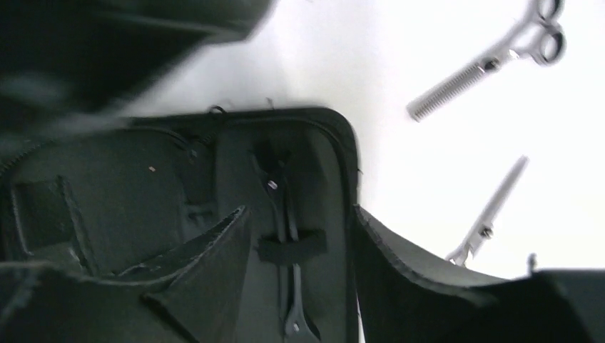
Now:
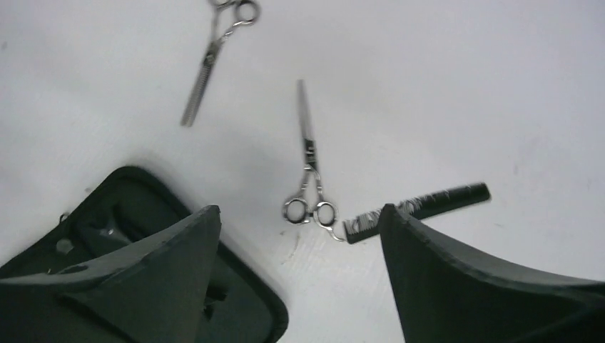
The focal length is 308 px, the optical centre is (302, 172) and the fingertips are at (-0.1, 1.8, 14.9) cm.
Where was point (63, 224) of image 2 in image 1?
[213, 118]
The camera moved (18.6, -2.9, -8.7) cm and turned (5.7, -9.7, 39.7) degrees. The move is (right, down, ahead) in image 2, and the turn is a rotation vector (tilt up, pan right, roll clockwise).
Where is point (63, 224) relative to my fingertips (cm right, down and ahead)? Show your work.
Match in image 1: (213, 118)
Lens distortion: small
Without the rotation = (213, 118) rotated by (-5.7, 9.7, -39.7) degrees = (261, 198)
Disparity in x = 261 - 63 = 198 px
Pixels from centre = 261 - 302 = -41 px
Depth = (focal length · move right - pixels from centre · move ahead) / disparity = (308 · 18.6 - (-41) · (-8.7)) / 198 = (5728.8 - 356.7) / 198 = 5372.1 / 198 = 27.1 cm
Right of the camera ≈ -21.3 cm
Down from the camera ≈ 4.6 cm
Offset = (right, down, depth) - fingertips = (-21.3, 4.6, 27.1) - (-0.1, 1.8, 14.9) = (-21.2, 2.8, 12.2) cm
Would closing now pinch that exact spot? no
